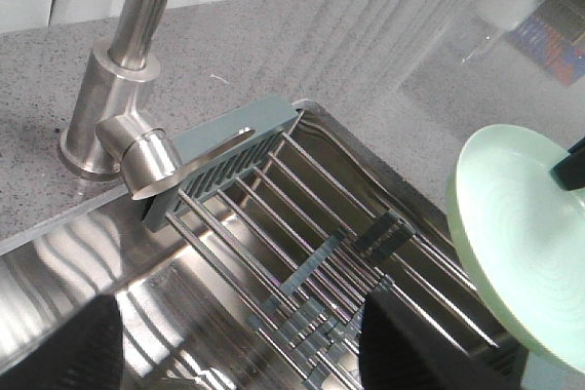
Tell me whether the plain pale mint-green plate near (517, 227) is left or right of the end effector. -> With respect to the fingers, the plain pale mint-green plate near (517, 227) is located on the right.
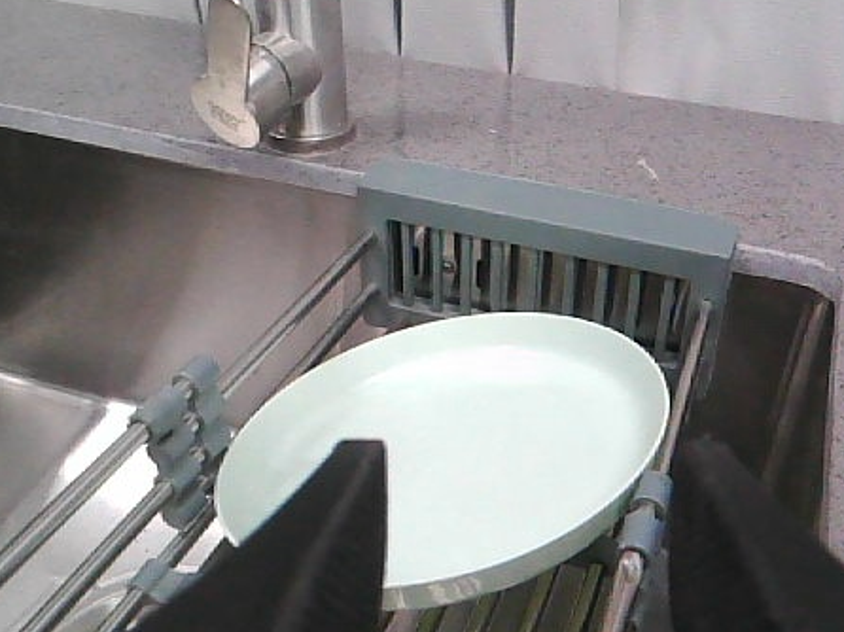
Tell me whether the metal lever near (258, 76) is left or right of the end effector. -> With respect to the fingers, the metal lever near (258, 76) is located on the left.
